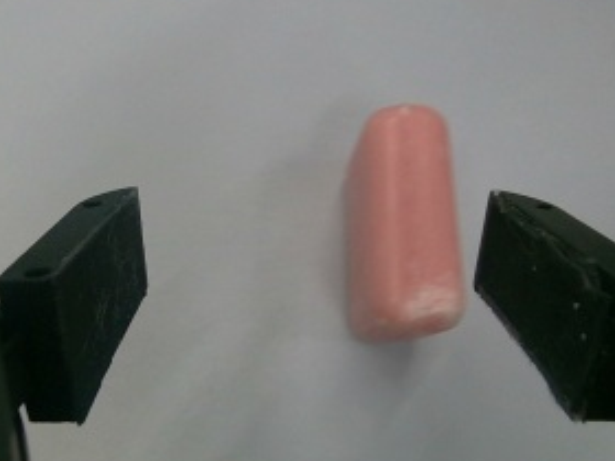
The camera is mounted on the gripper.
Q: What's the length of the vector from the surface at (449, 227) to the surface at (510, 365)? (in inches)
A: 3.1 inches
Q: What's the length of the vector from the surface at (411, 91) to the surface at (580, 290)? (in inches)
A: 6.7 inches
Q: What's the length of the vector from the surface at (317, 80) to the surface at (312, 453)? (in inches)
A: 6.4 inches
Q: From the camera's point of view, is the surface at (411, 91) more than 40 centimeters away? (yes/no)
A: no
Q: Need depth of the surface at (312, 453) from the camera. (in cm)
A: 17.7 centimeters
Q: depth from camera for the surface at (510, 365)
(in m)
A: 0.194 meters
